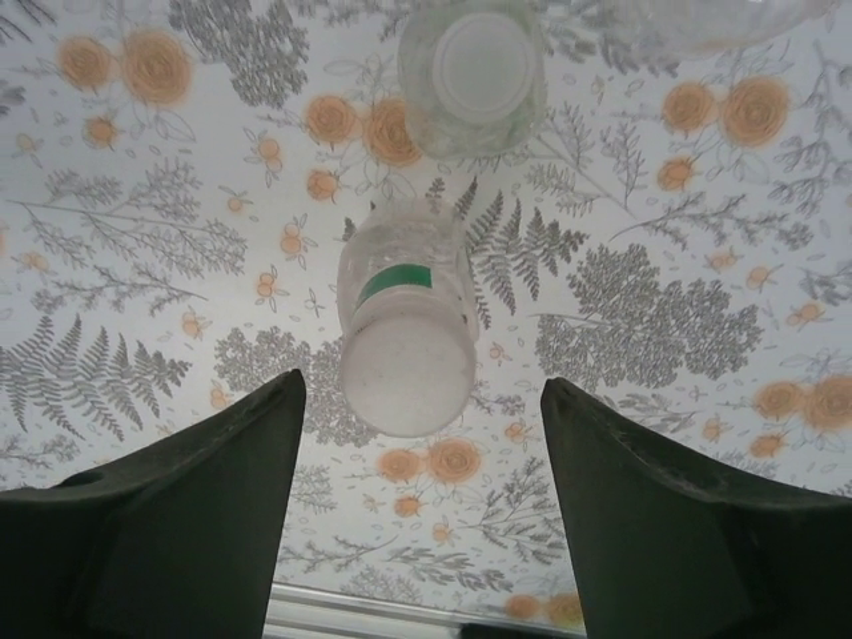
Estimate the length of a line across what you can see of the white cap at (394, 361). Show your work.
Real size ≈ 3.9 cm
Opposite edges: (341, 361), (474, 361)
Apparent size = 474 − 341 = 133 px
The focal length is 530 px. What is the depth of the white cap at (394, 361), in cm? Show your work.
Distance = focal length × real size / apparent size = 530 × 3.9 / 133 = 15.5 cm
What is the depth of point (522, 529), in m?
0.42
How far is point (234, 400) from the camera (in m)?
0.38
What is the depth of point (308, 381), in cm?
37.6
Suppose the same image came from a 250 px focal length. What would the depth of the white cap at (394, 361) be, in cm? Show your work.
Distance = focal length × real size / apparent size = 250 × 3.9 / 133 = 7.3 cm
